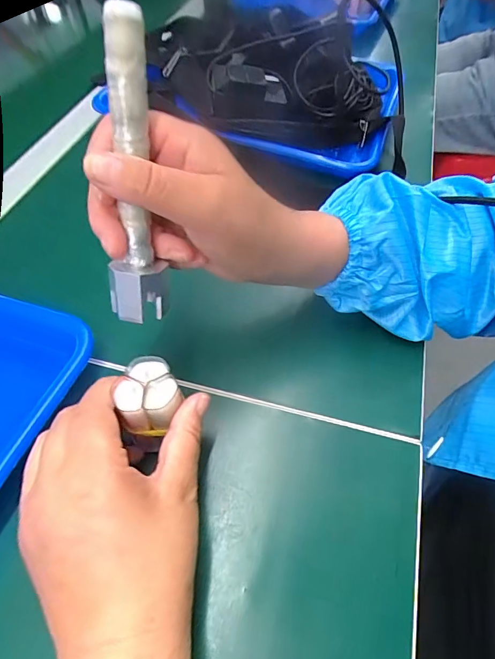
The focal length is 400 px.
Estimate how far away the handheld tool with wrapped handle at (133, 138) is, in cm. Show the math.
Edges: (129, 0), (138, 324)
Physical size ≈ 16.3 cm
Apparent size = √((138 - 129)² + (324 - 0)²) = 324 px
Depth = focal length · physical size / apparent size = 400 · 16.3 / 324 = 20.1 cm
